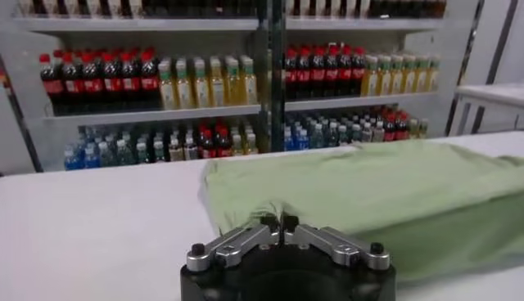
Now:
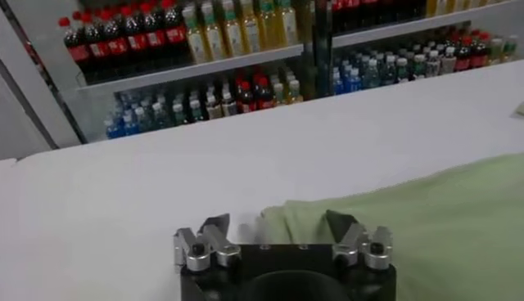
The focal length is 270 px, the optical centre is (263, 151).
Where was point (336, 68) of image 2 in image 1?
[288, 127]
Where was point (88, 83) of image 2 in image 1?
[55, 114]
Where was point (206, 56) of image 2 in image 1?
[175, 105]
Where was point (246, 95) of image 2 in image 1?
[207, 142]
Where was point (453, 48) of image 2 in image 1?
[382, 122]
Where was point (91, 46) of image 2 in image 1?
[66, 82]
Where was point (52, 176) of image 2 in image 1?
[25, 194]
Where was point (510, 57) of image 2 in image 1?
[424, 135]
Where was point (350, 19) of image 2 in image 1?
[301, 90]
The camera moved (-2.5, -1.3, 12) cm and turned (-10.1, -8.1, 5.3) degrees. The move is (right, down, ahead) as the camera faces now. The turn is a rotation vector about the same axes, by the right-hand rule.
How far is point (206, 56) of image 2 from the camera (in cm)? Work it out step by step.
Match in image 1: (175, 105)
Lens distortion: small
With the camera's turn undone = (175, 105) rotated by (10.1, 8.1, -5.3) degrees = (207, 63)
Disparity in y = 63 − 56 = 7 px, too small to triangulate
Estimated depth ≈ 103.0 cm
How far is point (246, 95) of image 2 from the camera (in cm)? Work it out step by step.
Match in image 1: (207, 142)
Lens distortion: small
With the camera's turn undone = (207, 142) rotated by (10.1, 8.1, -5.3) degrees = (242, 98)
Disparity in x = 242 − 246 = -4 px, too small to triangulate
Estimated depth ≈ 111.8 cm
